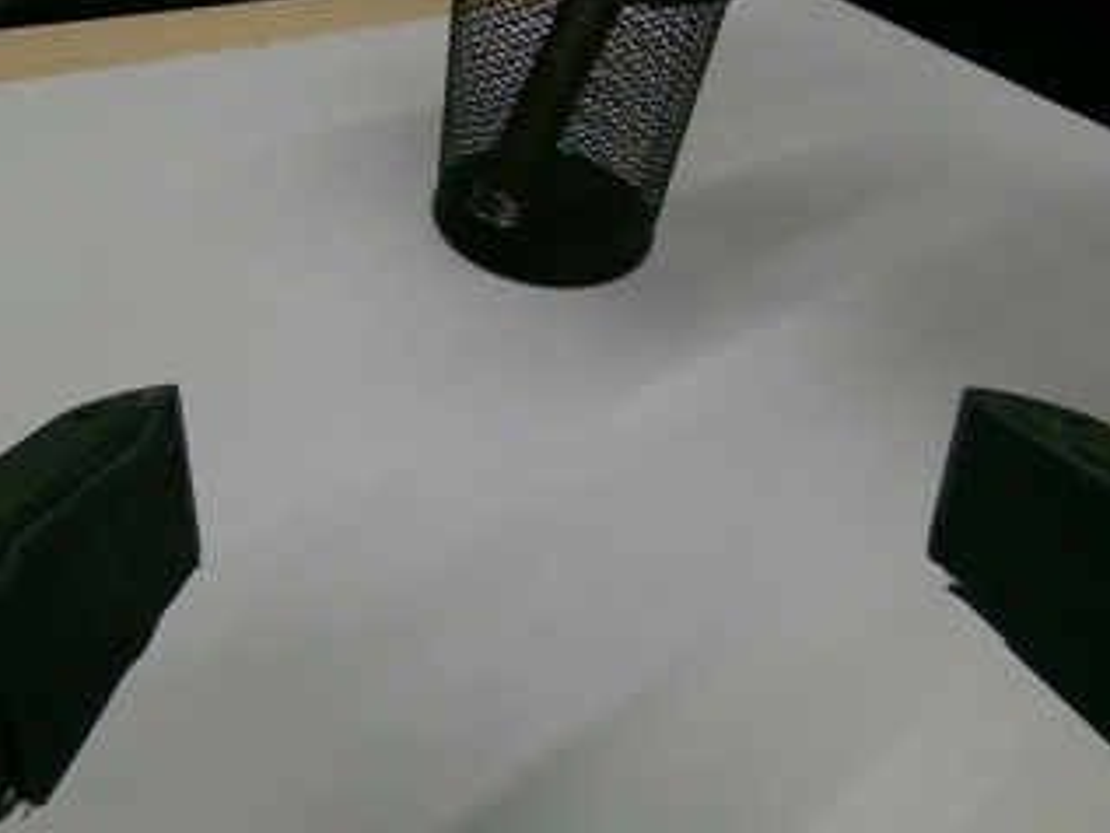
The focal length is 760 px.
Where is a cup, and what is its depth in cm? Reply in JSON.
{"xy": [569, 138], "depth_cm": 22.4}
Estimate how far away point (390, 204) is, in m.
0.28
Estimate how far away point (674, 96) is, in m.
0.22
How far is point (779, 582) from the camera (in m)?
0.20
